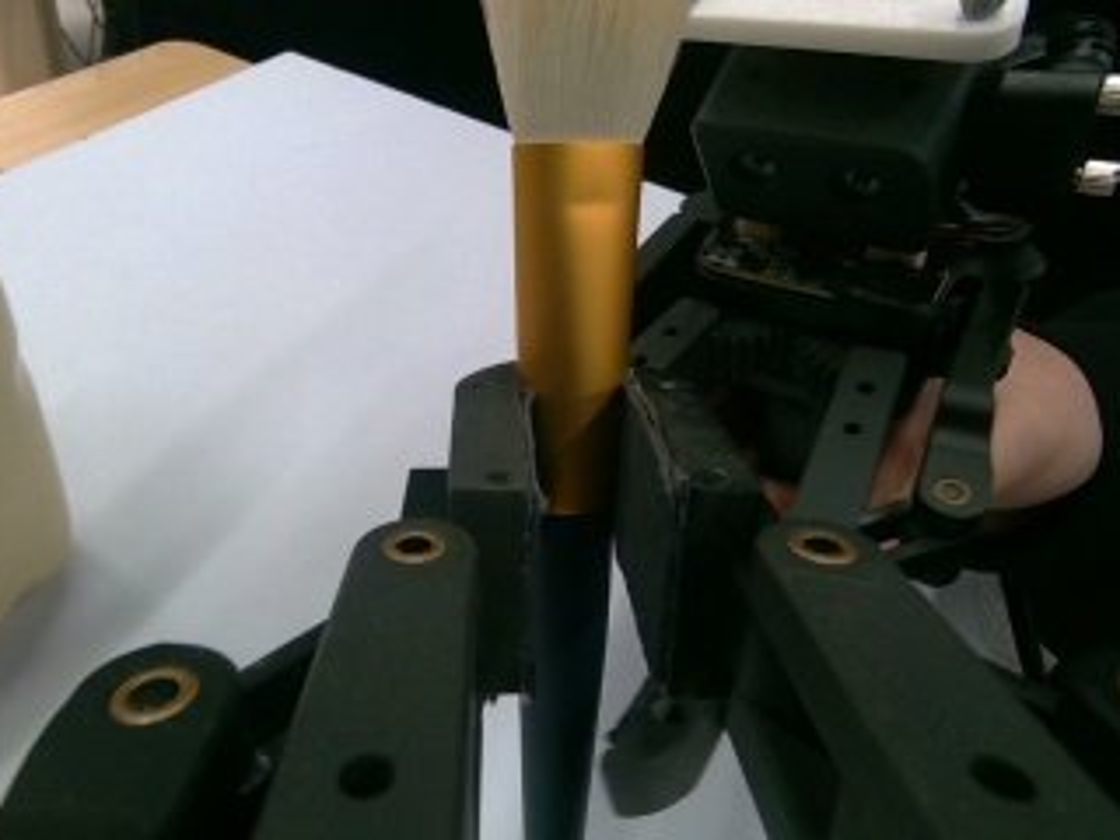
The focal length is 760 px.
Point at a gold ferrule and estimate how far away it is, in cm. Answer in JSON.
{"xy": [579, 180], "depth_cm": 7.7}
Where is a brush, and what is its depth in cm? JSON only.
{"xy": [582, 50], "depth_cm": 7.4}
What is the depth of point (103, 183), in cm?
39.7
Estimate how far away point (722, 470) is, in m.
0.07
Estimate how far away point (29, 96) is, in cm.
48.7
